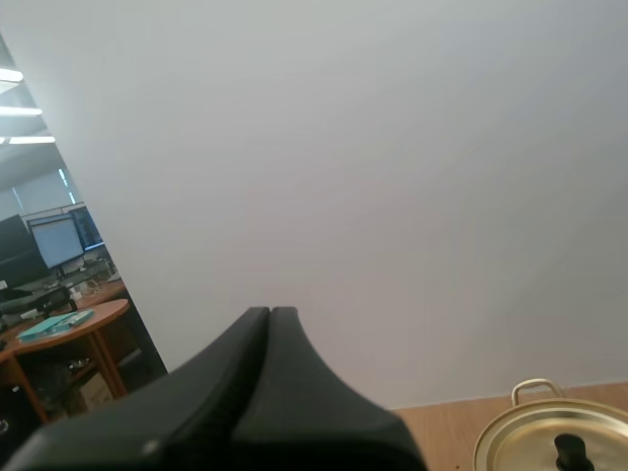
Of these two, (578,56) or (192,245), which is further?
(192,245)

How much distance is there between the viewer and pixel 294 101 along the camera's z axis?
50.5cm

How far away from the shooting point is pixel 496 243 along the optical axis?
49.9 cm

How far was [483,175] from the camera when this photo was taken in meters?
0.479

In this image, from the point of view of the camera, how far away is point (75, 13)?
0.539 meters

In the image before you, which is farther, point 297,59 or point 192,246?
point 192,246

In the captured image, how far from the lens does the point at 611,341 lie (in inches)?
19.69

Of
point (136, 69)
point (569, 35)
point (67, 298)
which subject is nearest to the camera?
point (569, 35)

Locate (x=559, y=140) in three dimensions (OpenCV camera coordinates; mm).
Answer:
(285, -111, 450)

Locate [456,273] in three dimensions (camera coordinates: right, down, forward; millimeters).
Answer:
(189, 51, 522)

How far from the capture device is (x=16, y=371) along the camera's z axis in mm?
1696

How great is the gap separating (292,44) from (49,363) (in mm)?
2124

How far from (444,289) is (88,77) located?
584 mm

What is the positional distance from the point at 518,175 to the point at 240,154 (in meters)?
0.357

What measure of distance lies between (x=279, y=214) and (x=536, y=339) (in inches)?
15.28

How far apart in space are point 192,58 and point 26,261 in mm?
2371

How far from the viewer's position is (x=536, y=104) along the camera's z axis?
0.445 meters

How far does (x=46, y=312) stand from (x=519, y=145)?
8.652ft

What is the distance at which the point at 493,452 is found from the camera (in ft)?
1.270

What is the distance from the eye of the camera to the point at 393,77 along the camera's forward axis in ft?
1.544

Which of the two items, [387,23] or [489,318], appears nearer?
[387,23]

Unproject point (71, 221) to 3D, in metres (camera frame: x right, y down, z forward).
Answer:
(-1.587, -0.093, 2.572)

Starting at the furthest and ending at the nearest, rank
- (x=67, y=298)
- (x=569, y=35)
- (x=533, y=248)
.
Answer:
(x=67, y=298) → (x=533, y=248) → (x=569, y=35)
